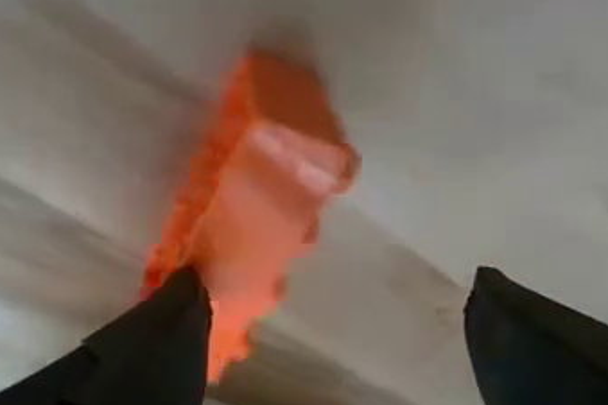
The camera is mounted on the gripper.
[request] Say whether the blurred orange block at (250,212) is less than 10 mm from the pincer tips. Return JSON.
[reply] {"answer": false}
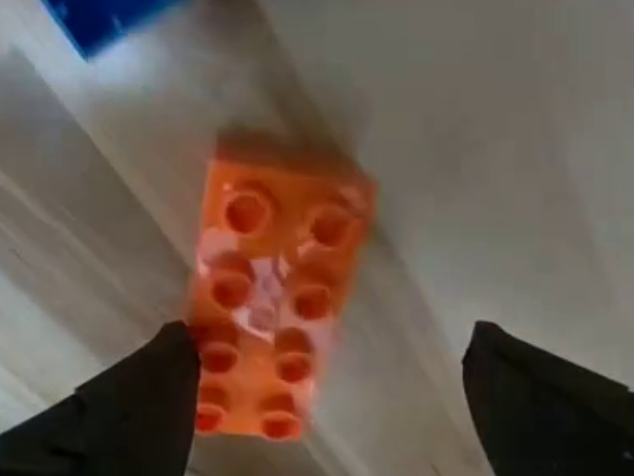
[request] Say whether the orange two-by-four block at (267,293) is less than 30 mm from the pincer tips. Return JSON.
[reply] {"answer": true}
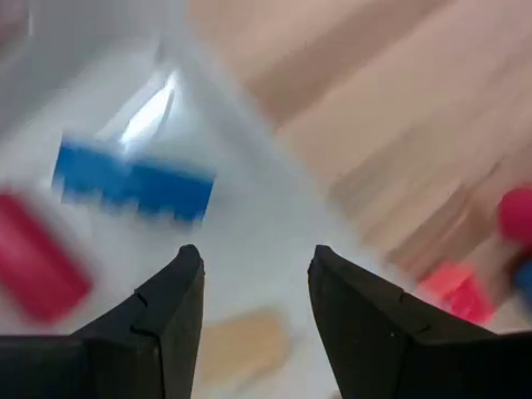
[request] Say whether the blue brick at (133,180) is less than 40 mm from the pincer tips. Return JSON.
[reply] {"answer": false}
